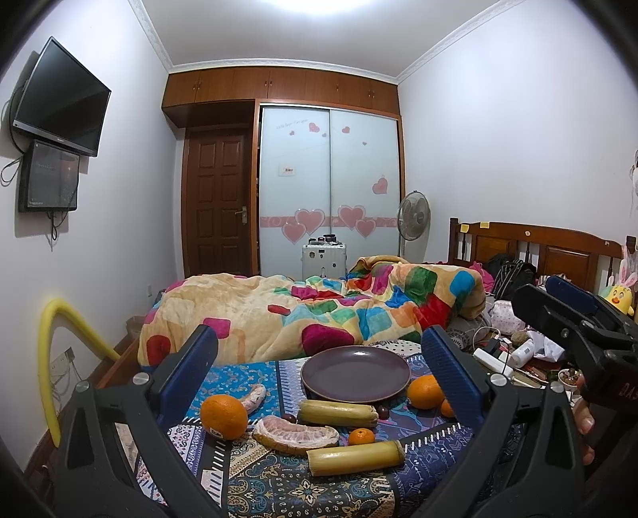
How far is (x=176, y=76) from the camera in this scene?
5.634ft

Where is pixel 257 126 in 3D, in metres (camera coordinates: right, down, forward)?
(-0.590, -1.232, 2.034)

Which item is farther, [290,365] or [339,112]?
[339,112]

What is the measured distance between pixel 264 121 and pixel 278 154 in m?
0.383

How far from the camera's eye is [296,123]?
215.4cm

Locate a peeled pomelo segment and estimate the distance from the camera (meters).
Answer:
(295,434), 0.249 meters

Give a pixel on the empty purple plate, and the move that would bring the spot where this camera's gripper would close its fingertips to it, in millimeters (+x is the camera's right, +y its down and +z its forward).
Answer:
[356, 373], offset (68, 182, 287)

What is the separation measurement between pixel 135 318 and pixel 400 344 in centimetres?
185.8

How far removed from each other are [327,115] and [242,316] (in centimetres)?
220.6

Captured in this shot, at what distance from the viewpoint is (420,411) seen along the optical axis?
0.296 metres

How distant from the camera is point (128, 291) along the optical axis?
4.731ft

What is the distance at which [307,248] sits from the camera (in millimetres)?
2009

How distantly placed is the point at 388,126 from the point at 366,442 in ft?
9.032

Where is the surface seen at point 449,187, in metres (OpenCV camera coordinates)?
(1.070, -0.577, 1.771)

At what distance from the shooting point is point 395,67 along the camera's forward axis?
6.468 ft

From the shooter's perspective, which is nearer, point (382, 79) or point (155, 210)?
point (155, 210)

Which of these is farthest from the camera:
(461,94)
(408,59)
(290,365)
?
(408,59)

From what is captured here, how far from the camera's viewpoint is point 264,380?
41.0 centimetres

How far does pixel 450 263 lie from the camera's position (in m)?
1.775
